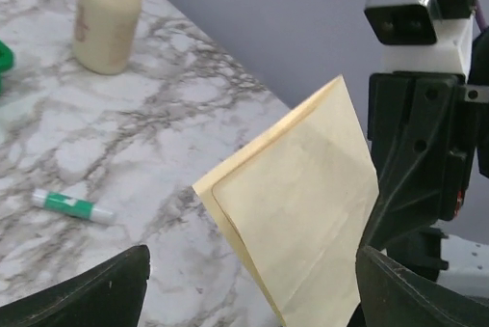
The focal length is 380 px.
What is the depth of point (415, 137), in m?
0.241
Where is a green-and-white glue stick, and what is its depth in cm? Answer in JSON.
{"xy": [54, 202], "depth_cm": 40.3}
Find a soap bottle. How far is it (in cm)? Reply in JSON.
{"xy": [109, 4], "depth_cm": 46.9}
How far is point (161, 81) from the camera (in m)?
0.604
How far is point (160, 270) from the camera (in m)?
0.437
